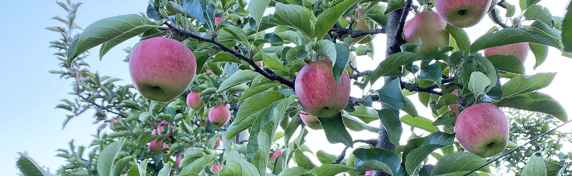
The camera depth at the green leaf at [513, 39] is 25 in.
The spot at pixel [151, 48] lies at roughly 24 in from the camera.
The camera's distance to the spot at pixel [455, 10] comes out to 25 in.
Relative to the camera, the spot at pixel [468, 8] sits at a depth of 25 in.
